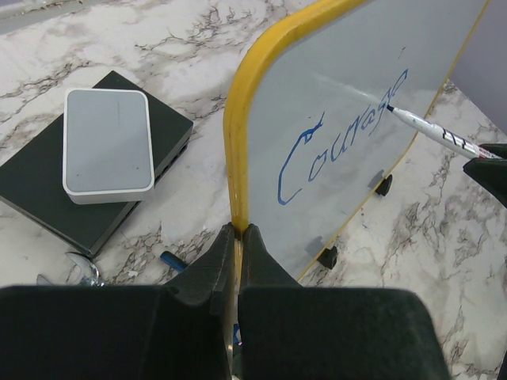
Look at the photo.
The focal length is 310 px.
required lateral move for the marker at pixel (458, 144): Right.
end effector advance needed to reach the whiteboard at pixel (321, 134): 3 centimeters.
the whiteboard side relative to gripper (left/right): Right.
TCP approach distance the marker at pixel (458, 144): 8 centimeters.
